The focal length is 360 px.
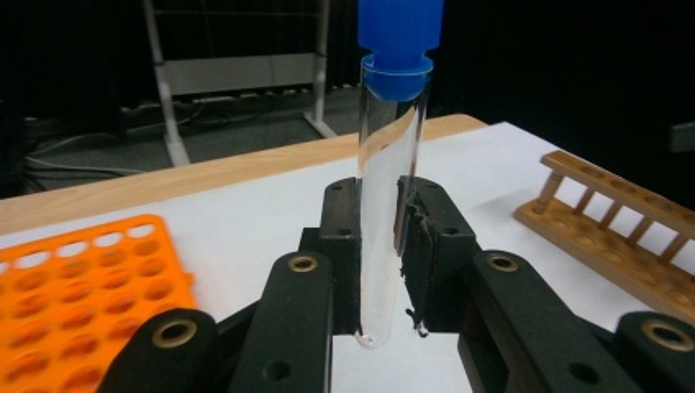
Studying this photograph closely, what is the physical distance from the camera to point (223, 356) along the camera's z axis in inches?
2.43

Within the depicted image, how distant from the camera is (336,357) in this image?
25.9cm

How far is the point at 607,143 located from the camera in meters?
0.948

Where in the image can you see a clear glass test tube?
[386, 203]

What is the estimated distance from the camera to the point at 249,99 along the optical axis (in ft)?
7.222

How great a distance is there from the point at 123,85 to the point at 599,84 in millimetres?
2005

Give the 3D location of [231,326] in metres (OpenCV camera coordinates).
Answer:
(-0.021, 0.024, 0.065)

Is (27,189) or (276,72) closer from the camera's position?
(27,189)

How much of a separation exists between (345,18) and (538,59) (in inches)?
56.68

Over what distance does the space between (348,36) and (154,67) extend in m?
1.265

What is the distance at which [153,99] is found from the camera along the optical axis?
1923 millimetres

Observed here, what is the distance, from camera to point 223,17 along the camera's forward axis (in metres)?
1.749

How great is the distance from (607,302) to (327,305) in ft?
1.229

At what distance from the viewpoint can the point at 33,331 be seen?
206mm

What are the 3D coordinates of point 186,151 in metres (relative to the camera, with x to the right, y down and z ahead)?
(-0.725, -0.206, 1.591)

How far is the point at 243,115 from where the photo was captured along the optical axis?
2.015m

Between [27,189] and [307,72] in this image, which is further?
[307,72]

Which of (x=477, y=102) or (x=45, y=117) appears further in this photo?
(x=45, y=117)
